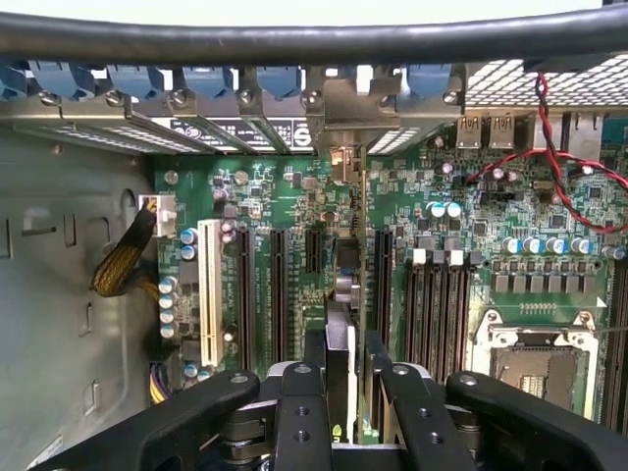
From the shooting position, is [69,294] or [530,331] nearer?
[69,294]

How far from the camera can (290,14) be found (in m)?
0.073

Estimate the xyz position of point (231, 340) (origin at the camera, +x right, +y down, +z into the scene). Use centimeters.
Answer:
(-5.0, 6.2, 23.6)

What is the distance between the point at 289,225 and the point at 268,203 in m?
0.018

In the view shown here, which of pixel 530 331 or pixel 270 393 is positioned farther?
pixel 530 331

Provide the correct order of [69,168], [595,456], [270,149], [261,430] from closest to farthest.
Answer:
[595,456]
[261,430]
[69,168]
[270,149]

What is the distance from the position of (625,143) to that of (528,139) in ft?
0.229

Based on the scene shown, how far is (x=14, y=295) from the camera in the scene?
0.447 feet

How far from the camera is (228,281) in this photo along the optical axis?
0.770ft

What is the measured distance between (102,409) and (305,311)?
0.118 m

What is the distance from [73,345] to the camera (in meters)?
0.170

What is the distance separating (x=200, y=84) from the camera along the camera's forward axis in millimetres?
106

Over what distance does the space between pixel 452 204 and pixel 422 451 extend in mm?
173

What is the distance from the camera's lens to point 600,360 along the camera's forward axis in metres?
0.236

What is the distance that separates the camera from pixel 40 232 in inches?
5.86

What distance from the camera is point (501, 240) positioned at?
228 millimetres

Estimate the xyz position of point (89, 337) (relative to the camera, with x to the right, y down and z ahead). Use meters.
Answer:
(-0.107, 0.046, 0.182)
